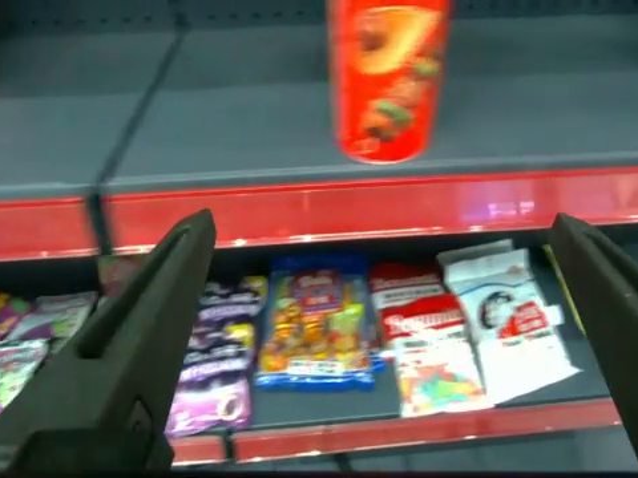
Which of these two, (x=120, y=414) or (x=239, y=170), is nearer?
(x=120, y=414)

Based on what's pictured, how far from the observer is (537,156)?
11.50 inches

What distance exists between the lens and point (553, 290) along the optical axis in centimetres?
70.7

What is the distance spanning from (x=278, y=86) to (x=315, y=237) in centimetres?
16.7

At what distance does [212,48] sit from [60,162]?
0.219 meters

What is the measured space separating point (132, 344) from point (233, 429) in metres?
0.564

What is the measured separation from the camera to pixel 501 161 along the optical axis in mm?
290

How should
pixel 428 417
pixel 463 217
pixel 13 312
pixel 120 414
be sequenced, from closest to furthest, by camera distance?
pixel 120 414, pixel 463 217, pixel 428 417, pixel 13 312

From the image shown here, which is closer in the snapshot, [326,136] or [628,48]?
[326,136]

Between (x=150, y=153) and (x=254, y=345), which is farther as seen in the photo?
(x=254, y=345)

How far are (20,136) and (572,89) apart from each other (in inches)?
17.92

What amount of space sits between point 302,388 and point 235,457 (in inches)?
5.05

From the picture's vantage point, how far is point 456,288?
664 mm

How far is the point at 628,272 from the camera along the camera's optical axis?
96 mm

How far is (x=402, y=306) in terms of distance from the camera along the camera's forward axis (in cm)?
66.8

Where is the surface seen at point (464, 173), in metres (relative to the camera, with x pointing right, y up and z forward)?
(0.099, 0.044, 0.291)

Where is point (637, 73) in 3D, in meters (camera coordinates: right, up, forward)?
(0.290, 0.151, 0.379)

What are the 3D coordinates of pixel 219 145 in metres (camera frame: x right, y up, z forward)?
(-0.073, 0.069, 0.331)

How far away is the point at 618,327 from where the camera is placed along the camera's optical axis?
9.0 centimetres

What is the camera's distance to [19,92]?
0.426 m

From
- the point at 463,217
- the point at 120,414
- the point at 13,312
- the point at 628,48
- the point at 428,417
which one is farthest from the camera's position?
the point at 13,312

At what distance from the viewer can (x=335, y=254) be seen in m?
0.749

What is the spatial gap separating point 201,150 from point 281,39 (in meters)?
0.222
